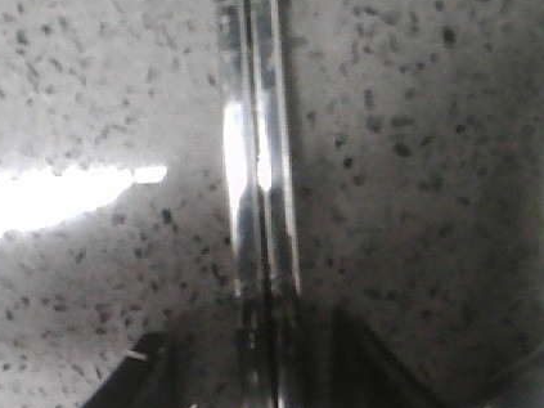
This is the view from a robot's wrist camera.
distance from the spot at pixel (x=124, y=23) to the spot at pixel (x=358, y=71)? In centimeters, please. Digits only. 4
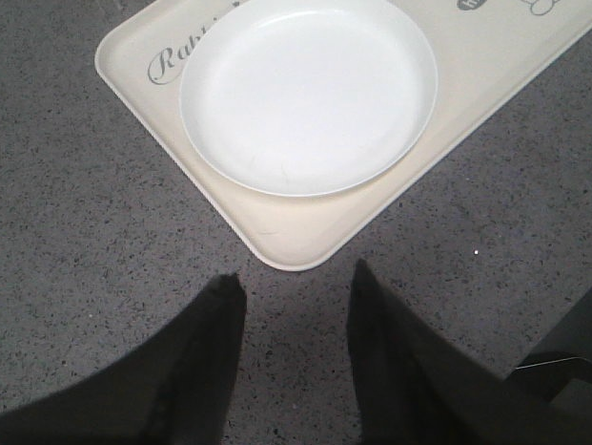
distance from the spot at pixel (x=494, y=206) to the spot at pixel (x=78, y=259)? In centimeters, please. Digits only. 28
